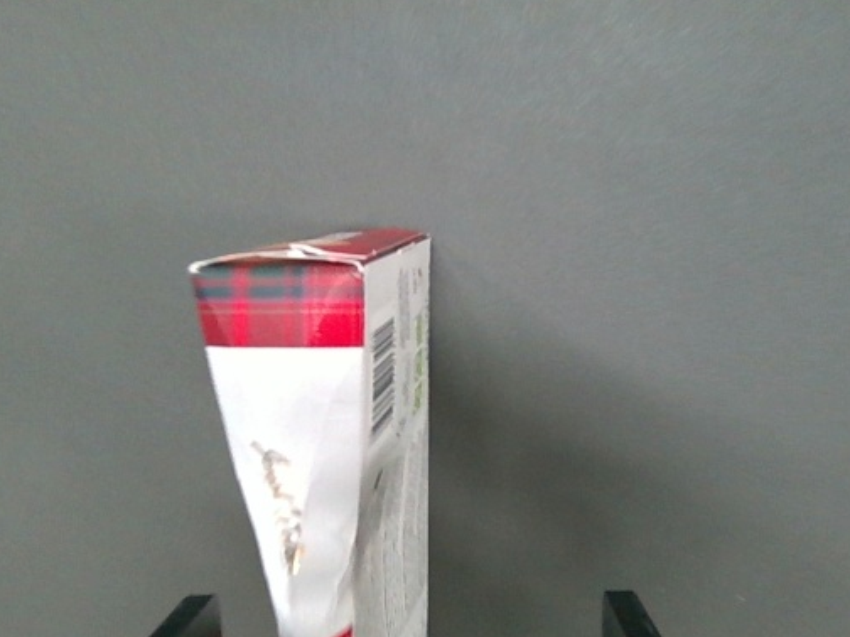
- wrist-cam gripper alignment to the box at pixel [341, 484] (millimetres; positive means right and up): -16, +29
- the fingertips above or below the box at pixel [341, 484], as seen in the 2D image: below
